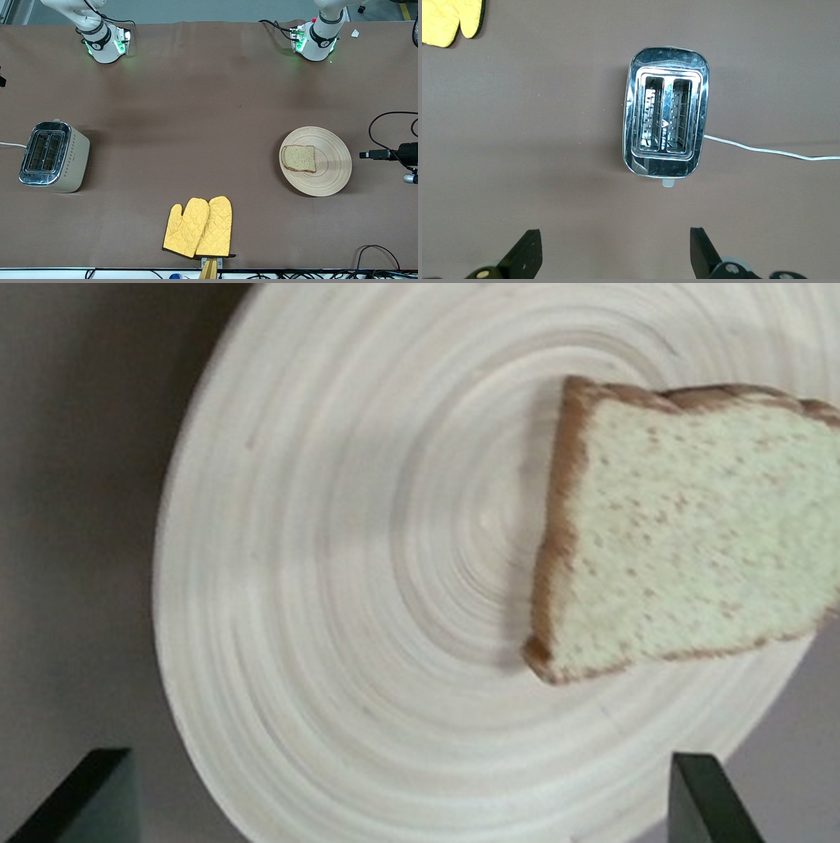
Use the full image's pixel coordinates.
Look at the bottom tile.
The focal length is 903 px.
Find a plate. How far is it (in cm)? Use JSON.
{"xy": [384, 525], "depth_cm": 30.2}
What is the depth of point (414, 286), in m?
0.267
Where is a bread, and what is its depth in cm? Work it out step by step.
Pixel: (695, 525)
Opposite edges: (695, 657), (707, 388)
Size in pixels = √((707 - 695)² + (657 - 388)²) = 269 px
Actual size ≈ 11.2 cm
Depth = focal length × actual size / size in pixels = 903 × 11.2 / 269 = 37.6 cm
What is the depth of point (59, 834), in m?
0.121
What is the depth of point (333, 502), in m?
0.284
